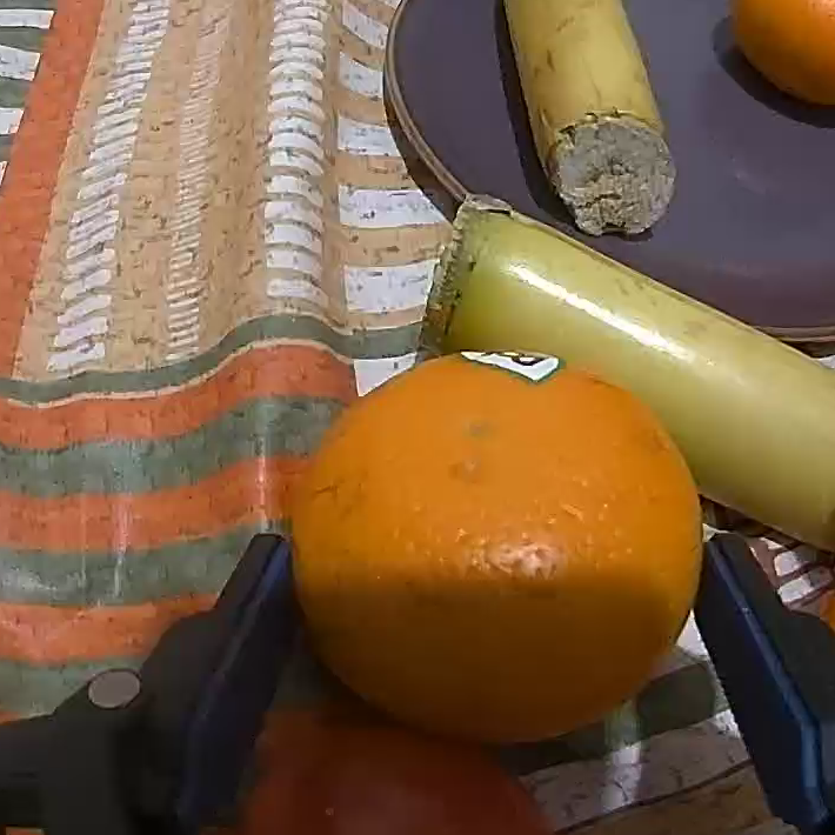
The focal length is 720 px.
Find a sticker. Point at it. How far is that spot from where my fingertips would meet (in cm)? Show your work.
Where the fingertips would meet: pixel (501, 549), depth ≈ 13.1 cm
Sticker: pixel (522, 362), depth ≈ 11.5 cm
Ahead = object depth - fingertip depth = 11.5 - 13.1 = -1.6 cm
Right of the fingertips ≈ 0.3 cm
Down from the fingertips ≈ -3.4 cm
Total distance = √(ahead² + right² + down²) = √((-1.6)² + 0.3² + (-3.4)²) = 3.8 cm
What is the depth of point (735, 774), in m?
0.114
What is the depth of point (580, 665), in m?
0.093
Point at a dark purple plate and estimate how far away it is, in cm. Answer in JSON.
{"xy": [809, 225], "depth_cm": 20.1}
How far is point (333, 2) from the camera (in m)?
0.200
